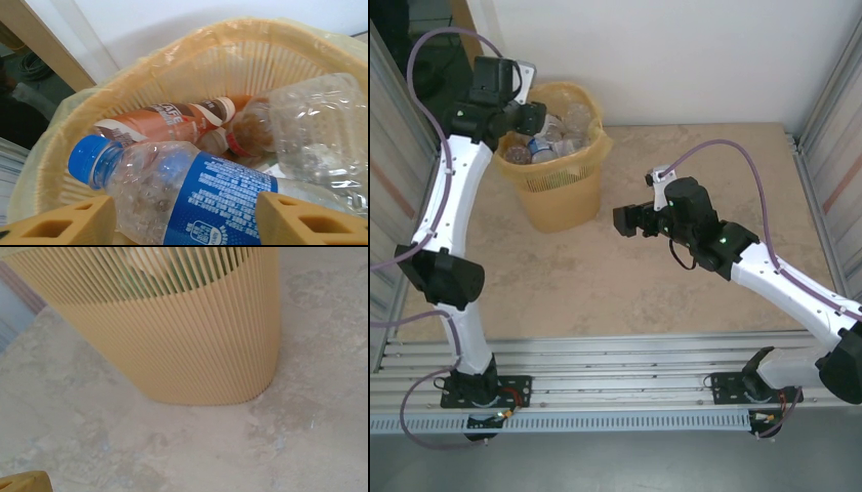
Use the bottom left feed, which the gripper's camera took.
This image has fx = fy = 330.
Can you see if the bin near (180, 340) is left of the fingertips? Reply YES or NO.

YES

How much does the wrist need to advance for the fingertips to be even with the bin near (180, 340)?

Around 21.1 cm

